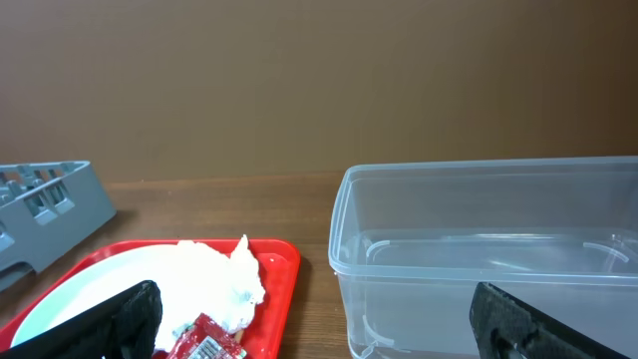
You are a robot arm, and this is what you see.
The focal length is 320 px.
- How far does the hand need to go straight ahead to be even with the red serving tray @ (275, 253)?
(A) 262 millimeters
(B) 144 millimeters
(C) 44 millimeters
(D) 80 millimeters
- (A) 262 millimeters
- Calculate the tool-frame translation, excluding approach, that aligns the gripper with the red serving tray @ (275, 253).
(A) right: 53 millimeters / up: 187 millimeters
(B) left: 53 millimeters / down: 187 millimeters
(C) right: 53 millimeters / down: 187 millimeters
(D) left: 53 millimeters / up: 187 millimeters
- (B) left: 53 millimeters / down: 187 millimeters
